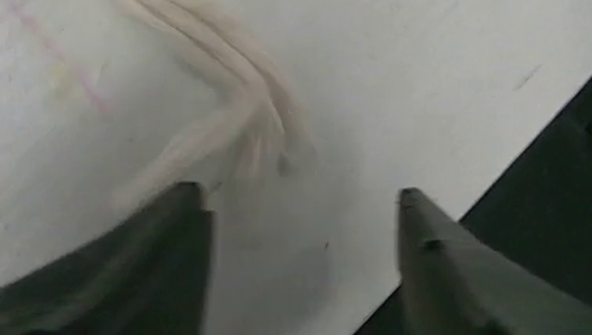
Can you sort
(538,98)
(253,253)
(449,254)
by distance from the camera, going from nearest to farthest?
(449,254)
(253,253)
(538,98)

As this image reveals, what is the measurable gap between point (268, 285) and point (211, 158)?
3.6 cm

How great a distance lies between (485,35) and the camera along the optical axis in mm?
188

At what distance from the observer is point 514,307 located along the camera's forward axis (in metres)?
0.081

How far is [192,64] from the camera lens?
0.162m

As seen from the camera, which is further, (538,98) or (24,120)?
(538,98)

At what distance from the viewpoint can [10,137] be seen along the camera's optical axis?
0.151 meters

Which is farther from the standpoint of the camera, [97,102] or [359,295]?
[359,295]

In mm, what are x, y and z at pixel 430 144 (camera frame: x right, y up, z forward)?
(38, 7, 186)

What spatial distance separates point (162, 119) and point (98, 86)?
1.6cm

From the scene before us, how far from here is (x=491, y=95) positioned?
0.191 metres

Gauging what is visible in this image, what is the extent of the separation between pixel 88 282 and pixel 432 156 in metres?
0.118

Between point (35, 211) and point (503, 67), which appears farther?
point (503, 67)

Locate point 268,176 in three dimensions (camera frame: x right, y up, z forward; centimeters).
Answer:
(-0.7, -0.2, 17.2)

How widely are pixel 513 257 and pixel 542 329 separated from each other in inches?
5.22

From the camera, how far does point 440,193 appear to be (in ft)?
0.620

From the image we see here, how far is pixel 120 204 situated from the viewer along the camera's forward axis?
0.161m

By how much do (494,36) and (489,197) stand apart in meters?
0.046

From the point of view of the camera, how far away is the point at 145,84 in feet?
0.523

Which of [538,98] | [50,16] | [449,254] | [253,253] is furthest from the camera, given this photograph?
[538,98]

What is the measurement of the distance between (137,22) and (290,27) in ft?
0.123

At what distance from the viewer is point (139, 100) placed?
0.159 m

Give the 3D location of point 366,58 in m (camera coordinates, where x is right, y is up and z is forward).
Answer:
(0.019, 0.029, 0.177)
